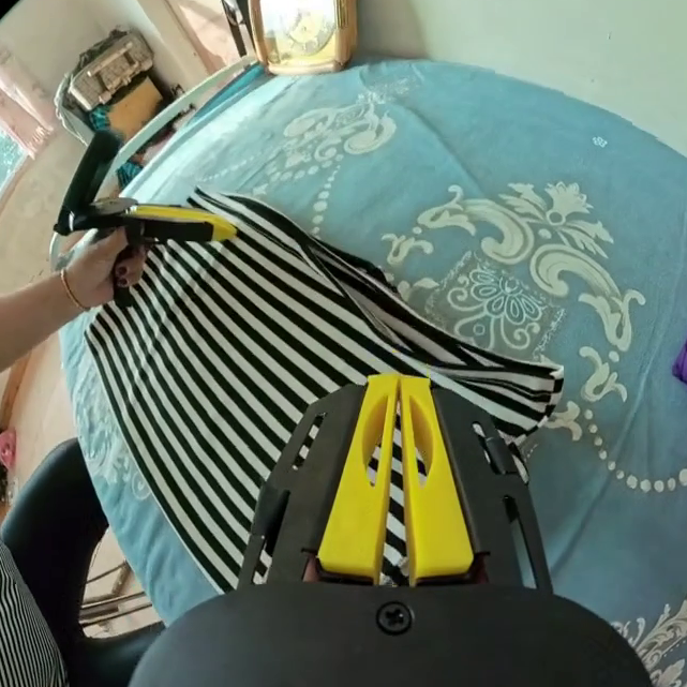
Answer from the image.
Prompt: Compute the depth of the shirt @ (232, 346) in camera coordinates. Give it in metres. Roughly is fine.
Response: 0.37 metres

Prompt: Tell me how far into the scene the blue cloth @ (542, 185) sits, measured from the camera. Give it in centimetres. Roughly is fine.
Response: 32 centimetres

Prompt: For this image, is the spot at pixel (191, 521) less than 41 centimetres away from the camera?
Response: Yes

